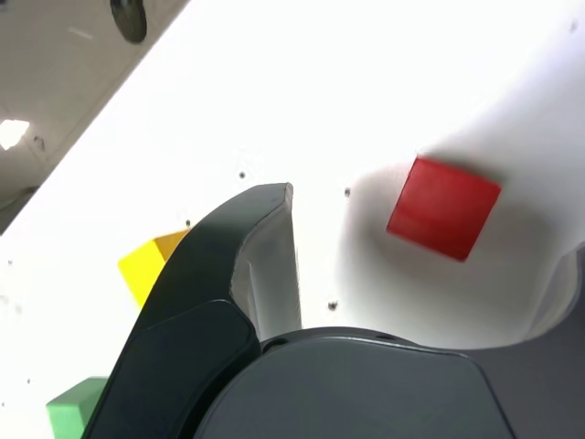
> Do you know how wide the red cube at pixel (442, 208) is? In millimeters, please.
around 42 mm
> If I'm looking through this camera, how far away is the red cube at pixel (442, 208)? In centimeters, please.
around 17.7 cm
